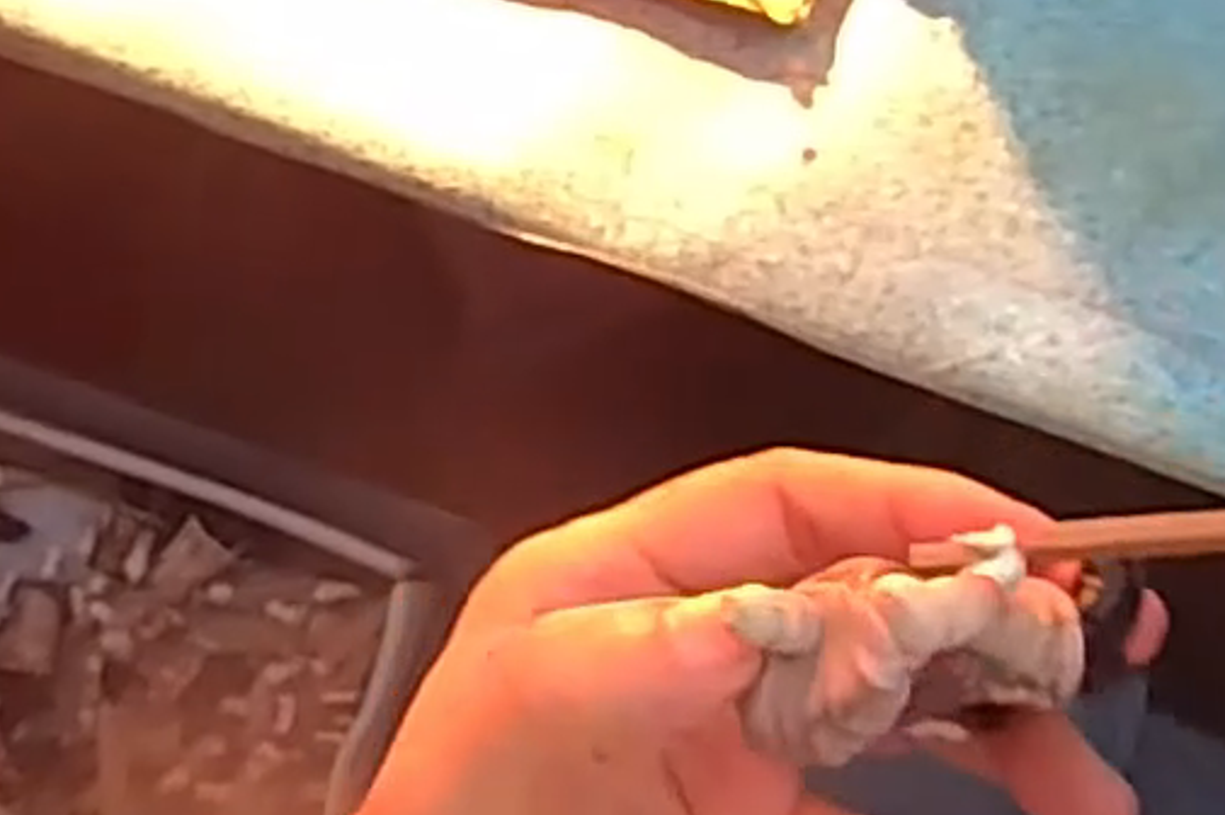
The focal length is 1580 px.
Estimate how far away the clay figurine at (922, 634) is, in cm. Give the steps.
Edges: (742, 700), (1080, 616)
True span ≈ 4.2 cm
Span in the image = √((1080 - 742)² + (700 - 616)²) = 348 px
Depth = focal length × true span / span in the image = 1580 × 4.2 / 348 = 19.1 cm
